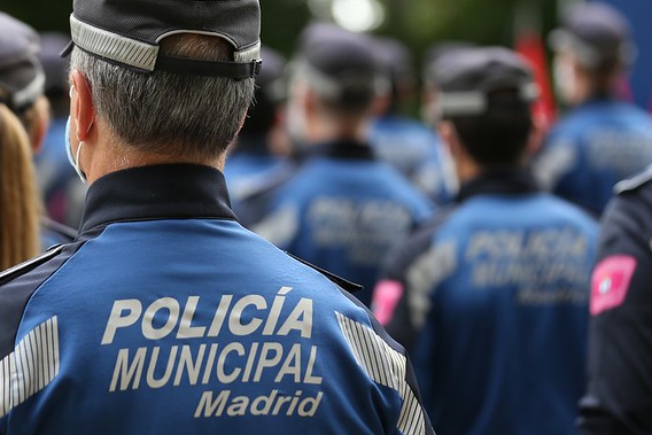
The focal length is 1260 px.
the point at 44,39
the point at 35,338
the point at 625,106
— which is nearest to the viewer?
the point at 35,338

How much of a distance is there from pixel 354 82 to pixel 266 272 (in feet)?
11.7

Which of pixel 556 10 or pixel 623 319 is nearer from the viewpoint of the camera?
pixel 623 319

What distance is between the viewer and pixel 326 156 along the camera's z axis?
5261mm

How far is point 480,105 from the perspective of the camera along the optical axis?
14.0 feet

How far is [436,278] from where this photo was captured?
400cm

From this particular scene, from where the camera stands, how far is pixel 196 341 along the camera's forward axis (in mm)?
1932

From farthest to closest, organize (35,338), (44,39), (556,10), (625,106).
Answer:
(556,10)
(44,39)
(625,106)
(35,338)

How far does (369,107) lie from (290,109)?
2856 mm

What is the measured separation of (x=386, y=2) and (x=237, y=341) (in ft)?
76.7

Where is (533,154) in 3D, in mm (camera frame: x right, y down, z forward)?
(1173, -357, 7120)

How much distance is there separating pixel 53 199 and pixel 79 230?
18.8 ft

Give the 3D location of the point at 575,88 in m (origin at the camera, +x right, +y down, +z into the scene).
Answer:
(1.47, -0.76, 7.39)

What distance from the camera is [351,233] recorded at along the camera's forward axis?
203 inches

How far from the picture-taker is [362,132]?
17.8ft

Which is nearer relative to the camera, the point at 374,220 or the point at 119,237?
the point at 119,237

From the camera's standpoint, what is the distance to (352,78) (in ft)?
18.2

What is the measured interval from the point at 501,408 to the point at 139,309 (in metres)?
2.33

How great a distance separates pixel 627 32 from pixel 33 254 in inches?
267

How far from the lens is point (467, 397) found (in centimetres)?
405

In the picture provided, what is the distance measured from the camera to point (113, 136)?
2025mm

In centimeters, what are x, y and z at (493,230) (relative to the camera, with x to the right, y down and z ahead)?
(55, 4, 411)

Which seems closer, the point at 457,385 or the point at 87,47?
the point at 87,47
